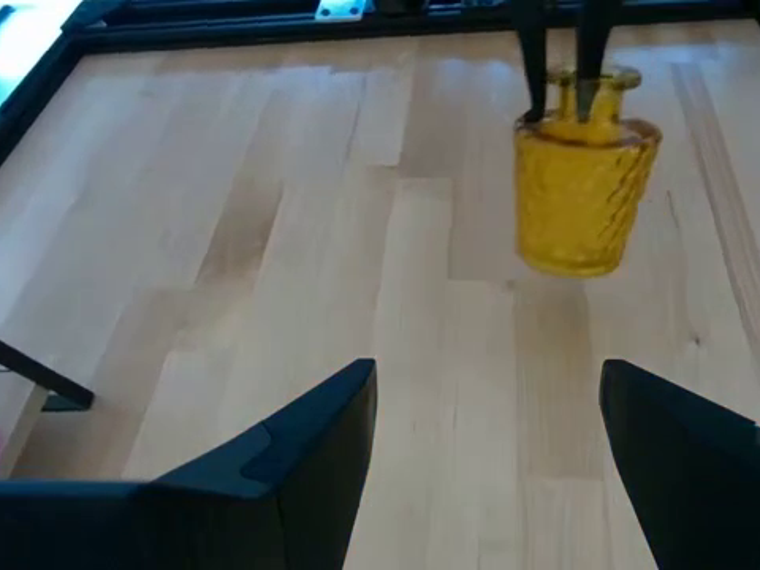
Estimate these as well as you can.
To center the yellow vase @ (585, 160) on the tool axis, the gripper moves 0.059 m right and 0.030 m up.
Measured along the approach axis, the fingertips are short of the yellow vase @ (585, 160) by 0.157 m.
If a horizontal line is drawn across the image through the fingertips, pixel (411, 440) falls below it.
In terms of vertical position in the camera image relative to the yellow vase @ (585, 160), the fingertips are further down.
